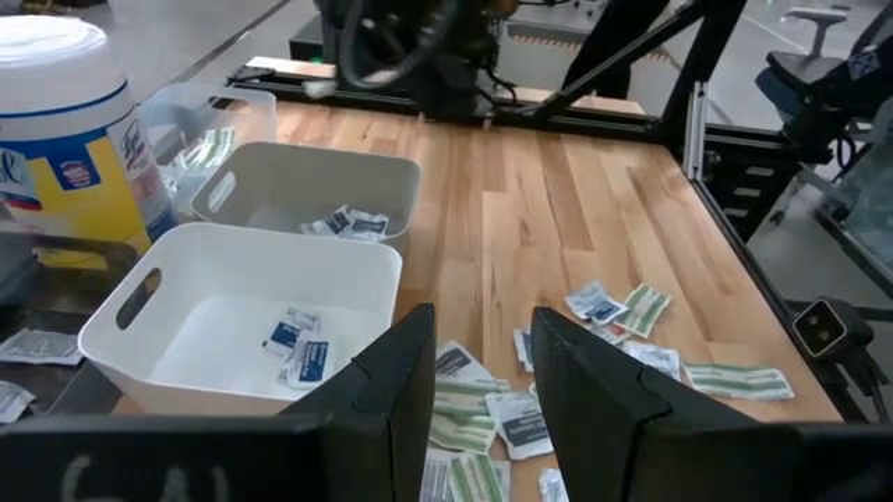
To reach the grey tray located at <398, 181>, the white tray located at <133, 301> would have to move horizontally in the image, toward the right.
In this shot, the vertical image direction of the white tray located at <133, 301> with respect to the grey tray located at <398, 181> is down.
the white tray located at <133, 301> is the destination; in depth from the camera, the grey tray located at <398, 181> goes closer
